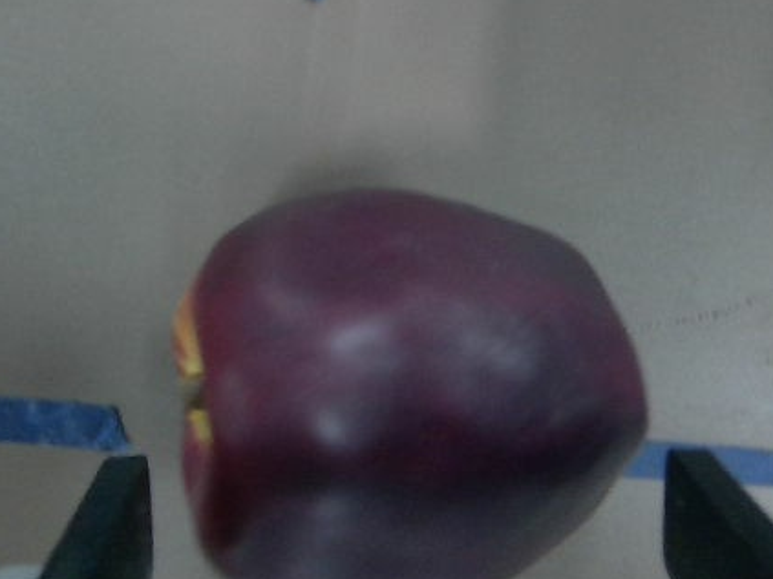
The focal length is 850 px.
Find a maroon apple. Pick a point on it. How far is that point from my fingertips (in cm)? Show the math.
Where the fingertips would meet: pixel (401, 471), depth: about 16.0 cm
Maroon apple: pixel (410, 364), depth: about 13.9 cm
Ahead = object depth - fingertip depth = 13.9 - 16.0 = -2.1 cm
Right of the fingertips: about 0.0 cm
Down from the fingertips: about -2.5 cm
Distance = sqrt(ahead^2 + right^2 + down^2) = sqrt((-2.1)^2 + 0.0^2 + (-2.5)^2) = 3.3 cm
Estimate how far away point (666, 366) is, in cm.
21.2
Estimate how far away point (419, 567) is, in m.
0.149
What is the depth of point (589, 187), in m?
0.205
